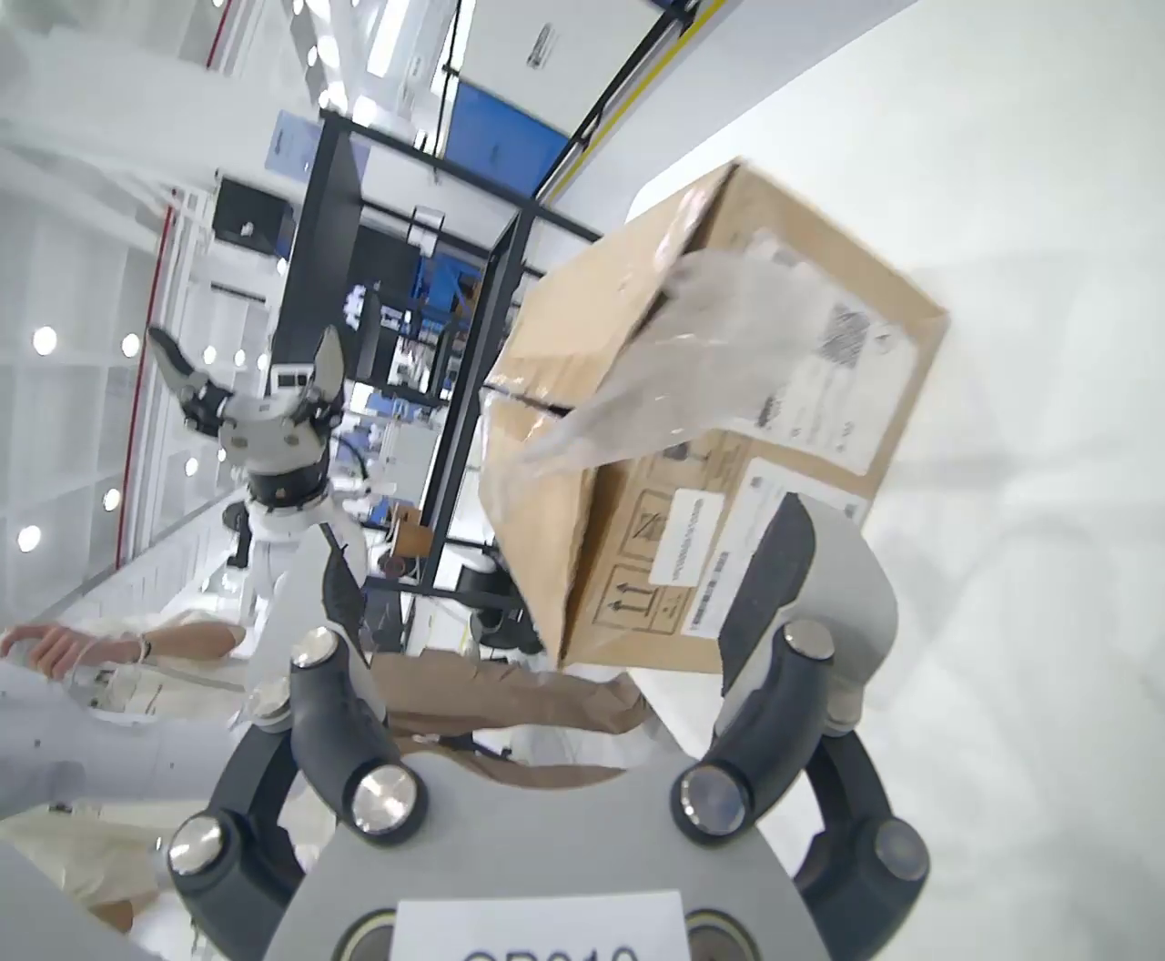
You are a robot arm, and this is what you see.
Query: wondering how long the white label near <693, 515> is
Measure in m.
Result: around 0.050 m
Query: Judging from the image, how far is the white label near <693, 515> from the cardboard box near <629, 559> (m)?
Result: around 0.038 m
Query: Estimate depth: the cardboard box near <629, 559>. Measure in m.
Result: around 0.209 m
